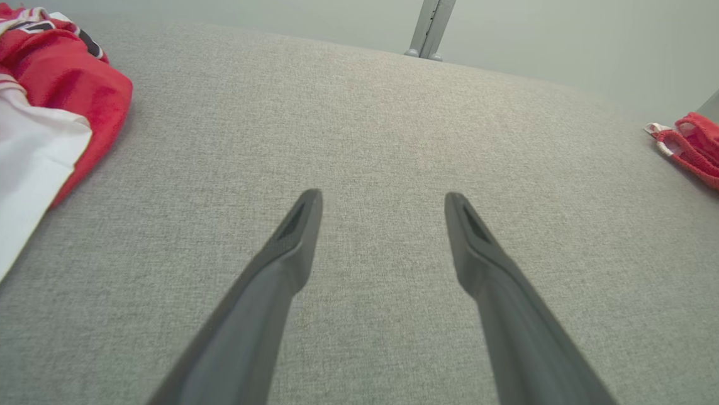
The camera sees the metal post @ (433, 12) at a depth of 27.7 inches.
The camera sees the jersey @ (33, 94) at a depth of 7.2 inches.
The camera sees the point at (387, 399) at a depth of 6.0 inches.
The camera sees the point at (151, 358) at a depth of 5.6 inches.
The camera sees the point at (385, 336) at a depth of 6.6 inches.
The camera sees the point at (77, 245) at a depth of 6.4 inches.
